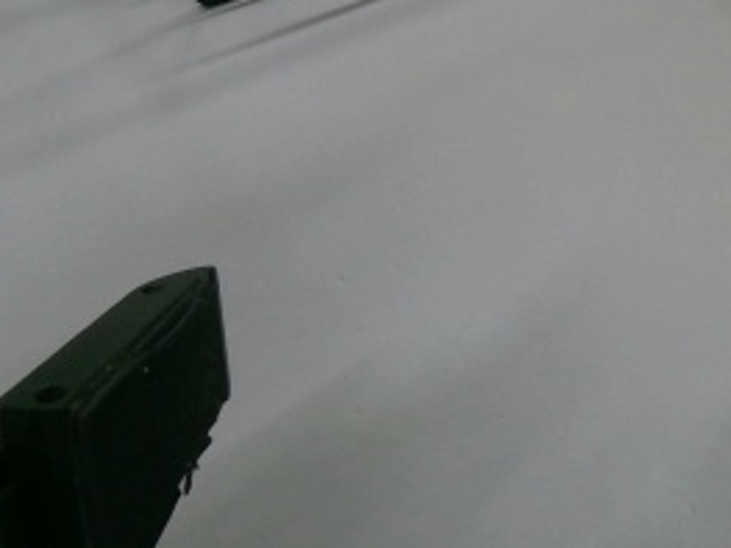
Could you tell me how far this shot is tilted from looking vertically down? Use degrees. around 32°
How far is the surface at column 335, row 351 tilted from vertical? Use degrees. around 90°
